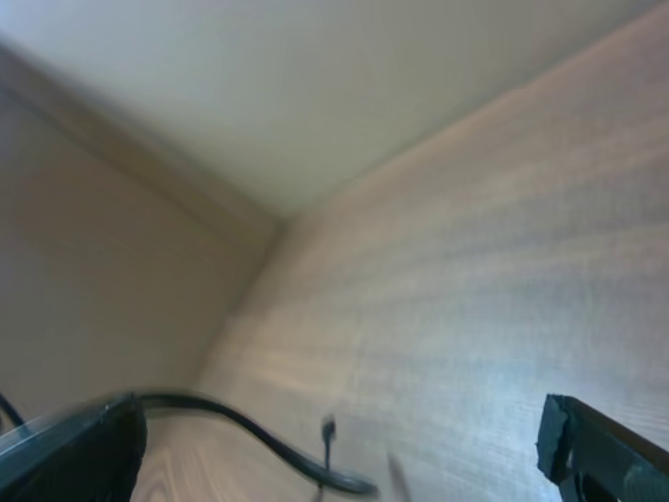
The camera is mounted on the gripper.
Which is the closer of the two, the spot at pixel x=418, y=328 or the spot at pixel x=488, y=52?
The spot at pixel x=418, y=328
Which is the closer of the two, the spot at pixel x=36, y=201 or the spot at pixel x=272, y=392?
The spot at pixel x=272, y=392
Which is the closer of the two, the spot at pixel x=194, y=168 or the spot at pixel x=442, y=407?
The spot at pixel x=442, y=407
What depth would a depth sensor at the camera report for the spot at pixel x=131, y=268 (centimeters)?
98.0 cm
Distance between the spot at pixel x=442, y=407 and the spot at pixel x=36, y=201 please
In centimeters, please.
94.4 cm
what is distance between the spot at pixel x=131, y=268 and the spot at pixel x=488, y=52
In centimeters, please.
81.9 cm
